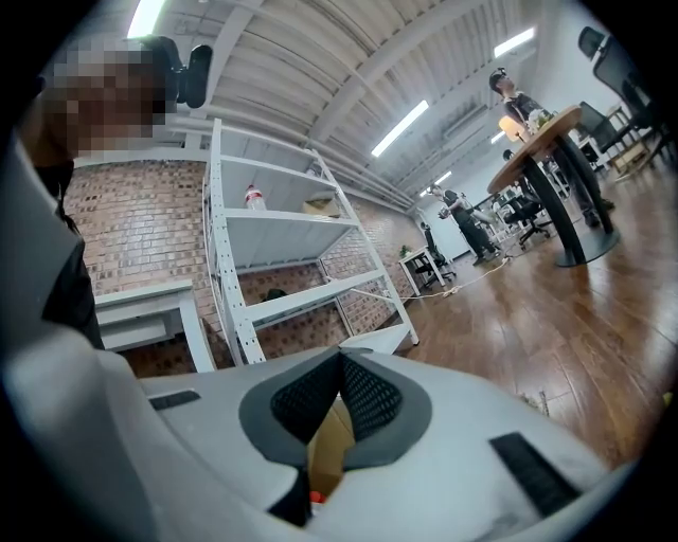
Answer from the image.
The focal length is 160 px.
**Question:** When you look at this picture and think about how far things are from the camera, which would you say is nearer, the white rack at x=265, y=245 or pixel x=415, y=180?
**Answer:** the white rack at x=265, y=245

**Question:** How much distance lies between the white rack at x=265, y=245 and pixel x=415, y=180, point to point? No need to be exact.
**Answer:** 4.8 m

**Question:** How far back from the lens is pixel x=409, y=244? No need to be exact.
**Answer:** 3.9 m

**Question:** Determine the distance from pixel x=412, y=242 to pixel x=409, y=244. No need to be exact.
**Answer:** 0.3 m

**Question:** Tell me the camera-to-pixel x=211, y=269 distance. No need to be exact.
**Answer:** 0.8 m

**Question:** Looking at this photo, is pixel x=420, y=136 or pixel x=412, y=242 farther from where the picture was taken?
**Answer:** pixel x=412, y=242

